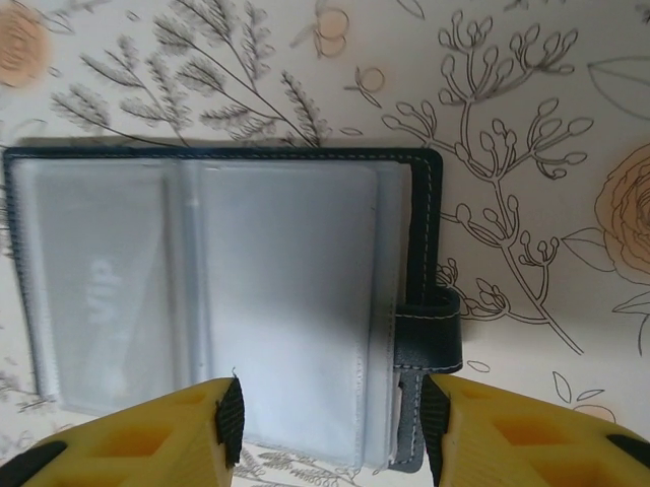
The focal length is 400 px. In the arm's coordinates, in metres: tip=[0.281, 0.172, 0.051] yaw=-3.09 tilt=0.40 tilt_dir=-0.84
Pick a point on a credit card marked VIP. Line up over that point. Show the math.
Credit card marked VIP: pixel (96, 294)
Where the gripper would land: (359, 340)
Error right in the picture: about -0.093 m
Error up in the picture: about 0.013 m
Picture right, in the arm's axes = (cos(yaw), sin(yaw)) = (cos(-3.09), sin(-3.09)) = (-0.999, -0.052)
Picture up, in the arm's axes = (-sin(yaw), cos(yaw)) = (0.052, -0.999)
Move = error right * picture right + error up * picture up = -0.093 * (-0.999, -0.052) + 0.013 * (0.052, -0.999) = (0.094, -0.008) m
New position = tip + move = (0.281, 0.172) + (0.094, -0.008) = (0.375, 0.164) m
Length of the move = sqrt(0.094^2 + (-0.008)^2) = 0.094 m
Lined up already (within 0.02 m)? 0.094 >= 0.02, so no
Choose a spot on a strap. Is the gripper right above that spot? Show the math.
Strap: pixel (429, 329)
Where the gripper would land: (359, 340)
Error right in the picture: about 0.021 m
Error up in the picture: about 0.009 m
Picture right, in the arm's axes = (cos(yaw), sin(yaw)) = (cos(-3.09), sin(-3.09)) = (-0.999, -0.052)
Picture up, in the arm's axes = (-sin(yaw), cos(yaw)) = (0.052, -0.999)
Move = error right * picture right + error up * picture up = 0.021 * (-0.999, -0.052) + 0.009 * (0.052, -0.999) = (-0.021, -0.010) m
New position = tip + move = (0.281, 0.172) + (-0.021, -0.010) = (0.260, 0.162) m
Length of the move = sqrt((-0.021)^2 + (-0.010)^2) = 0.023 m
Lined up (within 0.02 m)? 0.023 >= 0.02, so no
